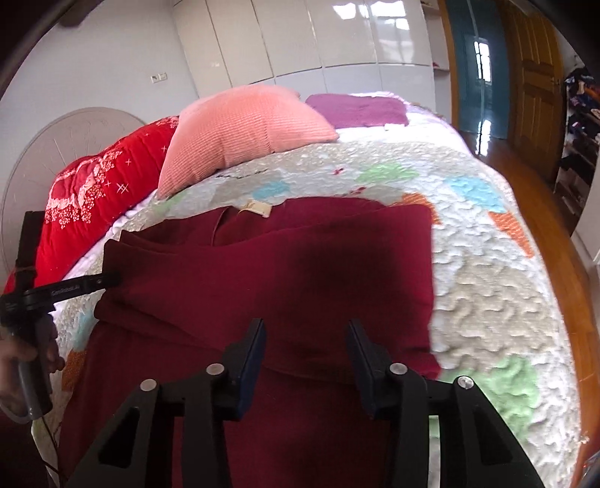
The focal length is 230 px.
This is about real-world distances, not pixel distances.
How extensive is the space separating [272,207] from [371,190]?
130mm

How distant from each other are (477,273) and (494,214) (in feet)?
0.361

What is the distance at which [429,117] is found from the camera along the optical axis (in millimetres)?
517

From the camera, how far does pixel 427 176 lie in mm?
265

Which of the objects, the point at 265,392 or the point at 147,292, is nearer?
the point at 265,392

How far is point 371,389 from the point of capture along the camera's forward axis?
2.82 inches

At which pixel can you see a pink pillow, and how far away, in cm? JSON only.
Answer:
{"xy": [240, 131], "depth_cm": 39.8}

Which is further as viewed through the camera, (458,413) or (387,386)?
(387,386)

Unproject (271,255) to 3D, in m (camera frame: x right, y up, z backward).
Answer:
(-0.026, 0.011, -0.200)

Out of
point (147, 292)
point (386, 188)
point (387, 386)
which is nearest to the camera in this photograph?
point (387, 386)

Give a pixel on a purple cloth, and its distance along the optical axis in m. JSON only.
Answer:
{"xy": [356, 108], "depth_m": 0.554}

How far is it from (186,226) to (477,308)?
0.363 m

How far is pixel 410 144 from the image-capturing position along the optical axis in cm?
37.0

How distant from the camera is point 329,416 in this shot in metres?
0.116

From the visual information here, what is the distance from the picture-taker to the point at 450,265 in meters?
0.172

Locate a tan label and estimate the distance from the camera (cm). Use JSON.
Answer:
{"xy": [257, 207], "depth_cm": 28.8}

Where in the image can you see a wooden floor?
(563, 232)

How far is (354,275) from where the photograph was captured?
162 mm

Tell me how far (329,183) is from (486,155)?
207.2cm

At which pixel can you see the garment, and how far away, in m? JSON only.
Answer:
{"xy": [300, 270], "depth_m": 0.181}

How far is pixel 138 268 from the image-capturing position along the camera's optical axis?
0.224 m

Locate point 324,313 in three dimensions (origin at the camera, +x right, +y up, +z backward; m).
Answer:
(0.016, -0.031, -0.157)
